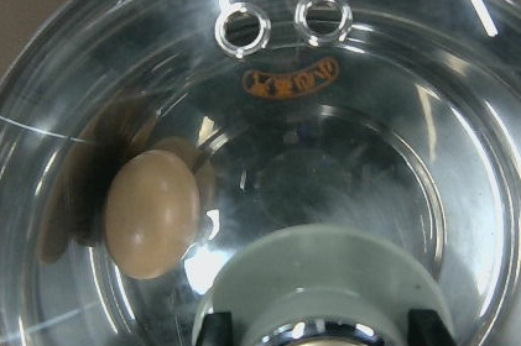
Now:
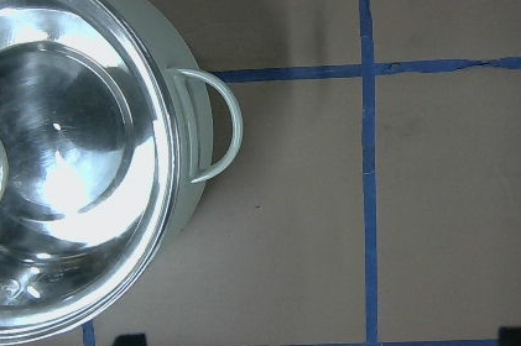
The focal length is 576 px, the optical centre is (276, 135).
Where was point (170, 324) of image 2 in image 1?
out of view
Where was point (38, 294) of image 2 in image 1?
out of view
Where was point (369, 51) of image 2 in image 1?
out of view
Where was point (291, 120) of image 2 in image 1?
out of view
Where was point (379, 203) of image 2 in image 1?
out of view
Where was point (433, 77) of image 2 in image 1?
out of view
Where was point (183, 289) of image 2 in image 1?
out of view
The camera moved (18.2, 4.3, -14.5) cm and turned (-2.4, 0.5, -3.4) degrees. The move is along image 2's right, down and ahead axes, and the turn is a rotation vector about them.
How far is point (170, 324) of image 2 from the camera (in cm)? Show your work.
Same point in image 1: out of view, so can't triangulate
Estimated depth ≈ 49.9 cm
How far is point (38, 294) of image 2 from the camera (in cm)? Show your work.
Same point in image 1: out of view, so can't triangulate
Estimated depth ≈ 38.4 cm
